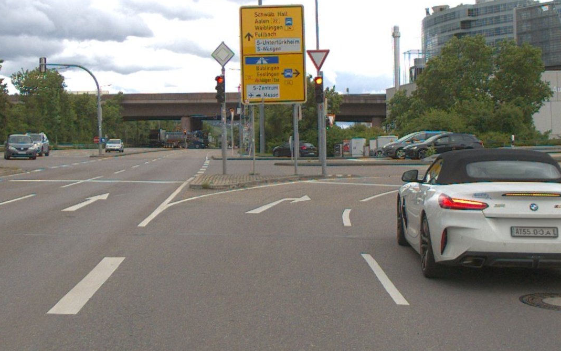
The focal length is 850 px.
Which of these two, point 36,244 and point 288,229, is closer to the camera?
point 36,244

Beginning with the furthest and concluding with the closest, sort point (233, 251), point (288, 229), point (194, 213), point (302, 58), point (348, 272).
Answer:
point (302, 58) → point (194, 213) → point (288, 229) → point (233, 251) → point (348, 272)

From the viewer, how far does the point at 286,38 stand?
2925cm

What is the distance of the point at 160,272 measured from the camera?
9.03 m

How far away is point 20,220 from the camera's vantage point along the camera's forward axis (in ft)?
44.8

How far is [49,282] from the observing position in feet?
27.0

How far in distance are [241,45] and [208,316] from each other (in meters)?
22.8

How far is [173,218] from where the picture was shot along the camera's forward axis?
47.6 ft

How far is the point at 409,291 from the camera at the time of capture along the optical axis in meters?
8.39

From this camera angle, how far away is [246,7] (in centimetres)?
2925

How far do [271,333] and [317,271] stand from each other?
2707mm

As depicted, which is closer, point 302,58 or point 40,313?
point 40,313

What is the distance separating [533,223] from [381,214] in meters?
7.69

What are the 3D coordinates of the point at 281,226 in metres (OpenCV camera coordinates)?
(0.01, 0.77, 13.55)

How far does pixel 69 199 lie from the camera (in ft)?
60.7

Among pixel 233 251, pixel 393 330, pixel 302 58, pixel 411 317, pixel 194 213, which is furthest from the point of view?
pixel 302 58

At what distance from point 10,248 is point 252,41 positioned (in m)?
19.6

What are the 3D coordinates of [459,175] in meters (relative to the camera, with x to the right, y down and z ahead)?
(1.89, 0.00, 9.10)

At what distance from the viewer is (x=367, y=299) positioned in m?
7.91

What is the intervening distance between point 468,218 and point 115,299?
3.39m

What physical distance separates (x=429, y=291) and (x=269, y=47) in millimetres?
21600

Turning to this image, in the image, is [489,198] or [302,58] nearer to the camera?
[489,198]

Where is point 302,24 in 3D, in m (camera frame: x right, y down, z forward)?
(0.76, -4.99, 29.27)
